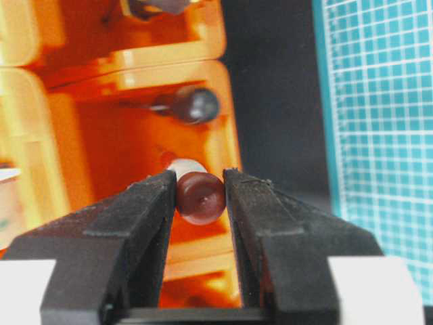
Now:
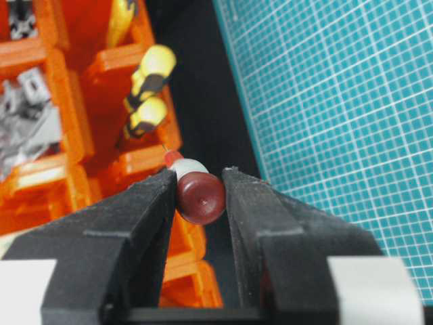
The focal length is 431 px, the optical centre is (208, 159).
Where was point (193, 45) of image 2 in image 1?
out of view
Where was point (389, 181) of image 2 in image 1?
out of view
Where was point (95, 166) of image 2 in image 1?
[70, 52]
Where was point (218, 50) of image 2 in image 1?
out of view
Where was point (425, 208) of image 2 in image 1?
out of view
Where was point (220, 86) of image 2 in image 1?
out of view
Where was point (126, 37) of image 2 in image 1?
out of view
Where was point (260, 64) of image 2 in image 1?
out of view
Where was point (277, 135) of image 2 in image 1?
[369, 43]
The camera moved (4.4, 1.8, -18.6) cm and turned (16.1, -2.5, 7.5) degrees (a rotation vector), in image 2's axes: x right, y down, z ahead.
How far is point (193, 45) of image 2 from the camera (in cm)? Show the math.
Match in image 1: out of view, so can't triangulate
Estimated depth ≈ 61.8 cm
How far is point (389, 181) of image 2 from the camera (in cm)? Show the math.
Match in image 1: out of view, so can't triangulate
Estimated depth ≈ 40.5 cm
